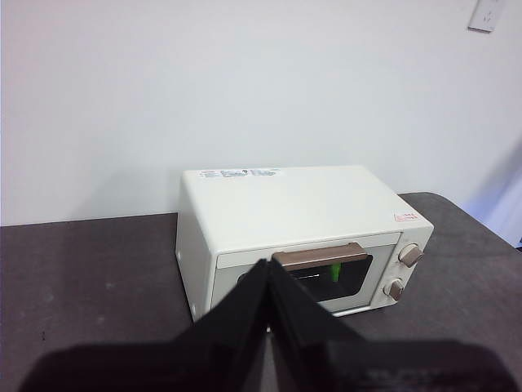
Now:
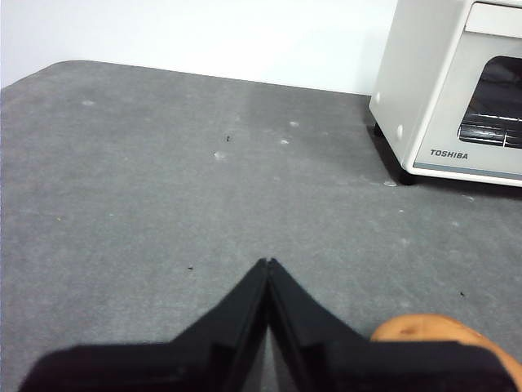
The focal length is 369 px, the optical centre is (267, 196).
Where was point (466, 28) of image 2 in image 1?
[217, 268]
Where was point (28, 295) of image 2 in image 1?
out of view
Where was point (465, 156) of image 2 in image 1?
hidden
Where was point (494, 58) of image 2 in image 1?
[242, 275]
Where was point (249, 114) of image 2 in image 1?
[63, 284]
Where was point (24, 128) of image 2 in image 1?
out of view
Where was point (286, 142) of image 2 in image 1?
[103, 318]
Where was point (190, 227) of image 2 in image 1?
out of view
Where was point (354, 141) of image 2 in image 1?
[166, 293]
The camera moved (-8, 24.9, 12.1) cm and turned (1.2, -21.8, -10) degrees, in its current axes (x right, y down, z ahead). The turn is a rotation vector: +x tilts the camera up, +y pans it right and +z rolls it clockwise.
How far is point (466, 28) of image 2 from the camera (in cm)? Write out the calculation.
Match in image 1: (217, 268)
Lens distortion: small
With the camera's turn undone = (217, 268) rotated by (-1.2, 21.8, 10) degrees = (346, 280)
Disparity in y = 280 - 28 = 252 px
Pixels from centre = 280 - 196 = 84 px
Depth = (focal length × move down - pixels from centre × move ahead) / disparity = (369 × 24.9 - 84 × 12.1) / 252 = (9188.1 - 1016.4) / 252 = 8171.7 / 252 = 32.4 cm
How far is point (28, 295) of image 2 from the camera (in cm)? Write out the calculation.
Match in image 1: out of view, so can't triangulate
Estimated depth ≈ 25.1 cm
